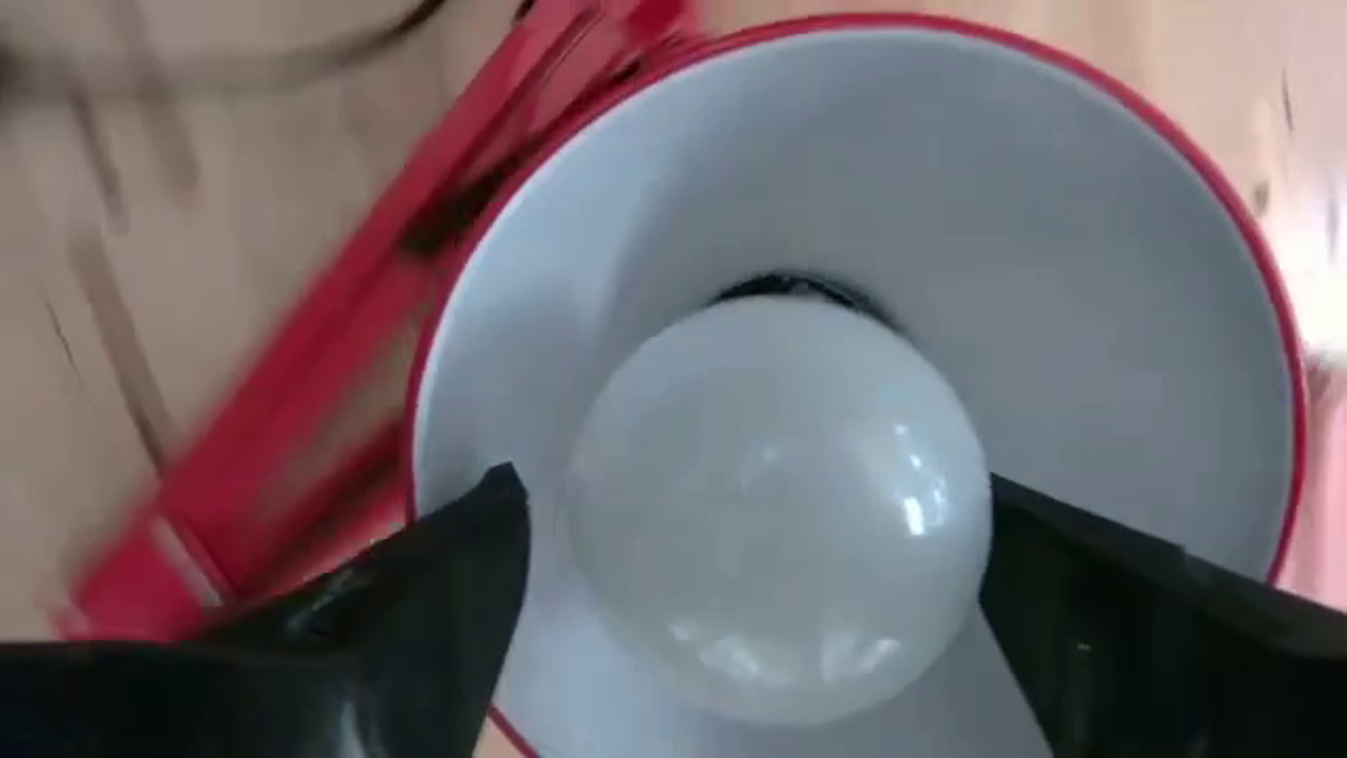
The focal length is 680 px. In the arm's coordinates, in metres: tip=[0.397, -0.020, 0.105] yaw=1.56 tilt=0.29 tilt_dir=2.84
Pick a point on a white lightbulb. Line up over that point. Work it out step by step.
White lightbulb: at (779, 506)
Spot straight below the gripper: (748, 499)
Offset right in the picture ≈ 0.000 m
Offset up in the picture ≈ 0.005 m
Picture right, in the arm's axes = (cos(yaw), sin(yaw)) = (cos(1.56), sin(1.56)) = (0.011, 1.000)
Picture up, in the arm's axes = (-sin(yaw), cos(yaw)) = (-1.000, 0.011)
Move = offset right × picture right + offset up × picture up = 0.000 × (0.011, 1.000) + 0.005 × (-1.000, 0.011) = (-0.005, 0.000) m
Target = tip + move = (0.397, -0.020) + (-0.005, 0.000) = (0.392, -0.020) m
Length of the move = √((-0.005)² + 0.000²) = 0.005 m
Already lined up (within 0.02 m)? 0.005 < 0.02, so yes
